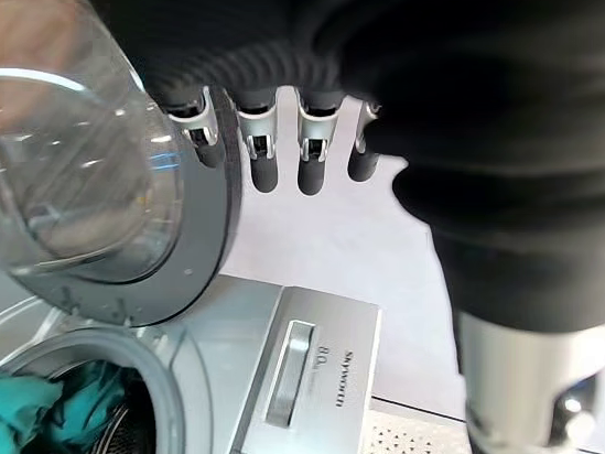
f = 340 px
Q: From where this photo was taken, how far away is point (12, 363)?
A) 231 millimetres B) 122 millimetres C) 437 millimetres D) 827 millimetres
A: C
Q: Find out if point (529, 307) is farther than 100 millimetres from the camera
A) No B) Yes
A: A
Q: dist point (143, 332) to point (12, 363)?
A) 119 millimetres B) 173 millimetres
A: B
Q: Say how much deeper point (427, 356) sits than point (229, 445).
A) 4389 millimetres B) 2084 millimetres C) 470 millimetres D) 990 millimetres
A: C
Q: Is point (143, 332) in front of point (104, 77), as seen from the camera?
A) Yes B) No
A: B
Q: What distance separates point (219, 289) from the camera?
A) 471 millimetres B) 1902 millimetres C) 947 millimetres D) 234 millimetres
A: A
Q: What's the distance between point (229, 445) and point (219, 289)?
A) 186 millimetres B) 131 millimetres
A: A
